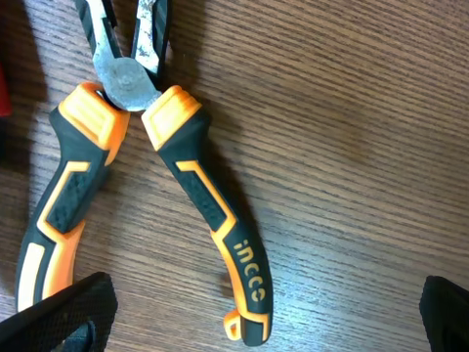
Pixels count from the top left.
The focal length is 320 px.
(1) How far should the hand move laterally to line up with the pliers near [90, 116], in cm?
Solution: About 5.4 centimeters left, I think.
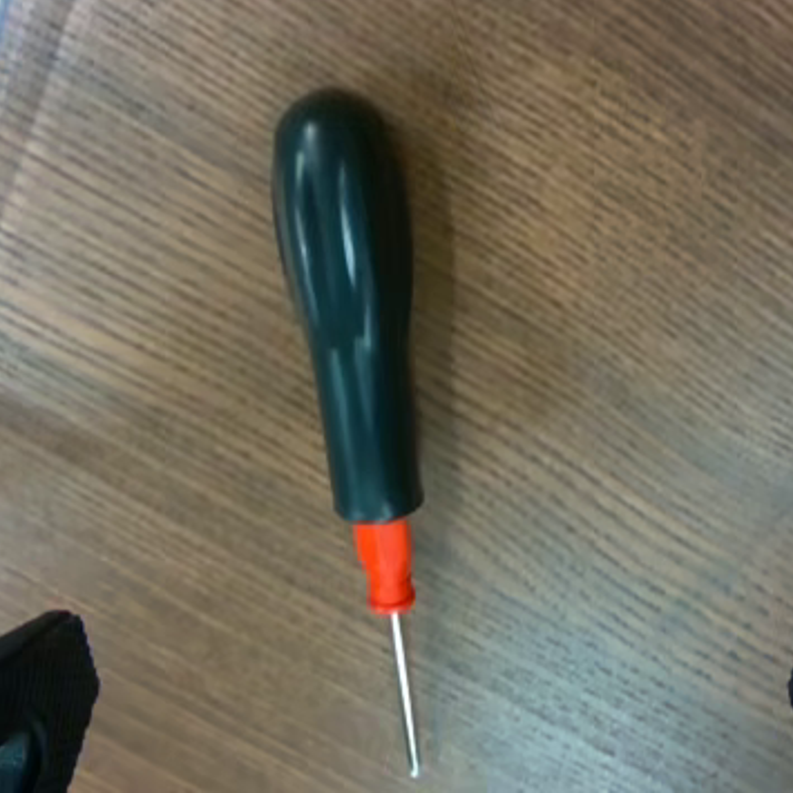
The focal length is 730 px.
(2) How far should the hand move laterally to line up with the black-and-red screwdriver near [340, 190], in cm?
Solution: About 1.7 centimeters left, I think.
